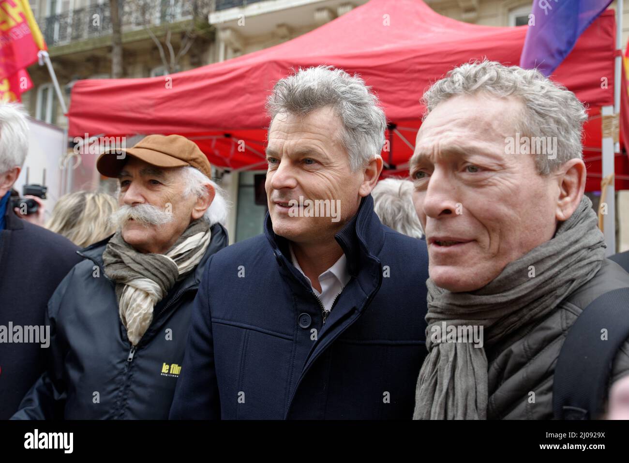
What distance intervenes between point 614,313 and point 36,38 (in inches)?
210

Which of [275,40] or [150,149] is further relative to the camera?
[275,40]

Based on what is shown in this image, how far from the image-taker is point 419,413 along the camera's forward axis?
1254mm

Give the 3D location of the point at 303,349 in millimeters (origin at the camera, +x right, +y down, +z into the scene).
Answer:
(-34, 368, 1548)

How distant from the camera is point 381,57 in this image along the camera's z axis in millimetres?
3680

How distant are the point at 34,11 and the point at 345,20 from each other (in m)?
16.0

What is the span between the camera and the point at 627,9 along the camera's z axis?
833 cm

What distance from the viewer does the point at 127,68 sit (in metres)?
14.4

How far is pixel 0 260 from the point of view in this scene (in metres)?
2.19

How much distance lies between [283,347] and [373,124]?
819mm

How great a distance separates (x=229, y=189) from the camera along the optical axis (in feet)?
27.9

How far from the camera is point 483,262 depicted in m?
1.19

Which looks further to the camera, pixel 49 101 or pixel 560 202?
pixel 49 101

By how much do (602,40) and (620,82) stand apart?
0.30 metres

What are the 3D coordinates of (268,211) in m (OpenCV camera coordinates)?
(-0.15, -0.07, 1.68)

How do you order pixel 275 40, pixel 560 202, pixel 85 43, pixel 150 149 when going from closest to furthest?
1. pixel 560 202
2. pixel 150 149
3. pixel 275 40
4. pixel 85 43

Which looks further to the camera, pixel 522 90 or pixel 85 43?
pixel 85 43

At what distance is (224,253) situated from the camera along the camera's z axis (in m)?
1.89

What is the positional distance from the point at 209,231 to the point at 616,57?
270 centimetres

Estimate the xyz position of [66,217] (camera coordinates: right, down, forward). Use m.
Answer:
(-1.62, -0.09, 3.25)

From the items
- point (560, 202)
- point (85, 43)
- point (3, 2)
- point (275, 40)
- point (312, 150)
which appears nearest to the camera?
point (560, 202)

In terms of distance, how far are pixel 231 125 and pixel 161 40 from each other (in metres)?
11.1

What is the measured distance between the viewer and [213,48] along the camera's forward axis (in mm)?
13125
